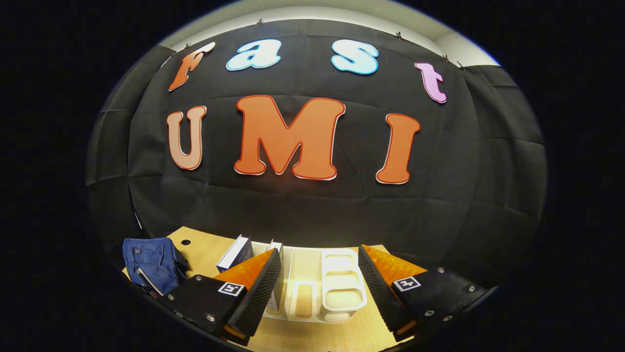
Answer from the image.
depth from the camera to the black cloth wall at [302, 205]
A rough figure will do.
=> 54 centimeters from the camera.
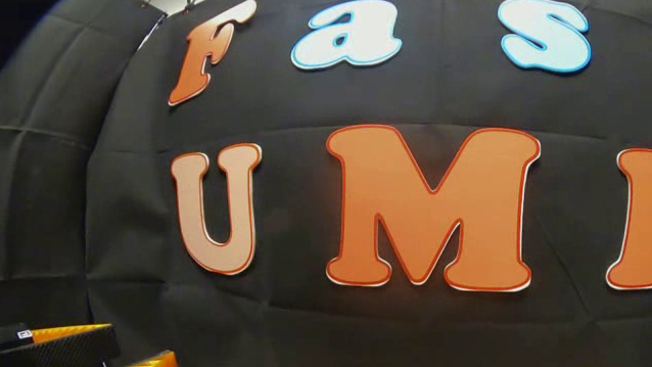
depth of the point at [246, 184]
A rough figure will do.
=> 61 centimeters from the camera.
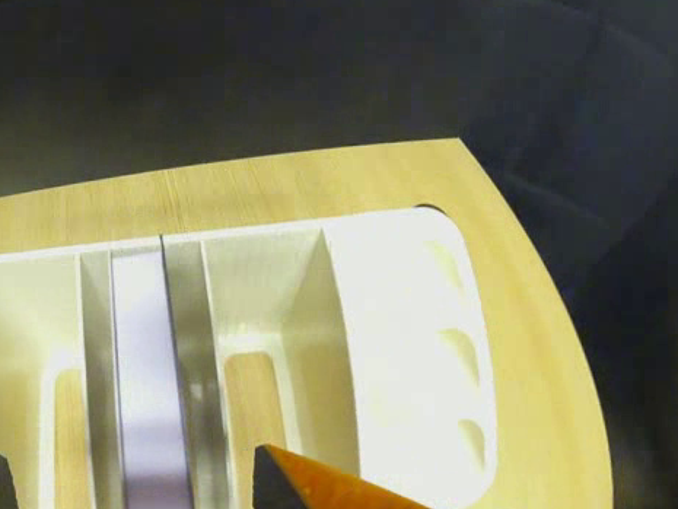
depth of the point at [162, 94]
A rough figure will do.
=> 38 centimeters from the camera.
